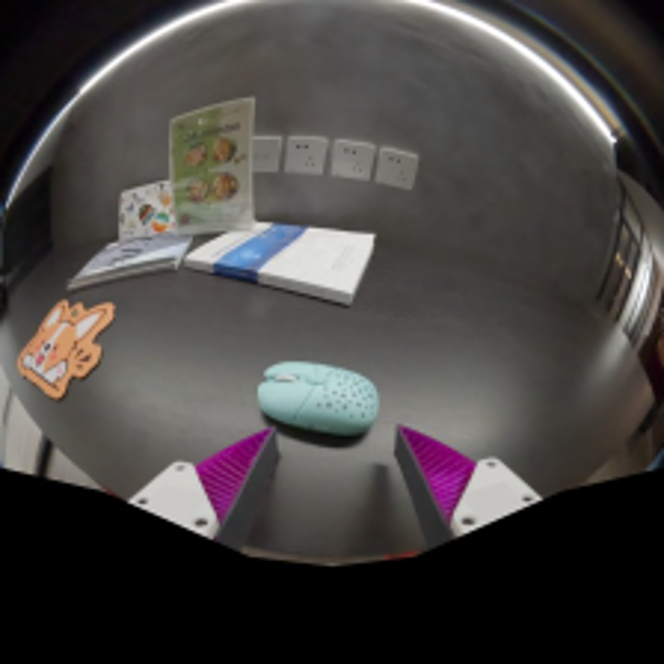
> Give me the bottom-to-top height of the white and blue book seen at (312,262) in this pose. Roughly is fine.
34 millimeters
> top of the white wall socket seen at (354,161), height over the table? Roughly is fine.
227 millimeters
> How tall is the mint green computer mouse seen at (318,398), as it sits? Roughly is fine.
33 millimeters
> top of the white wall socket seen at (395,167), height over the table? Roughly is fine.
230 millimeters
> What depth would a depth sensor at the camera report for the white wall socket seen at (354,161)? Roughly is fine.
479 millimeters
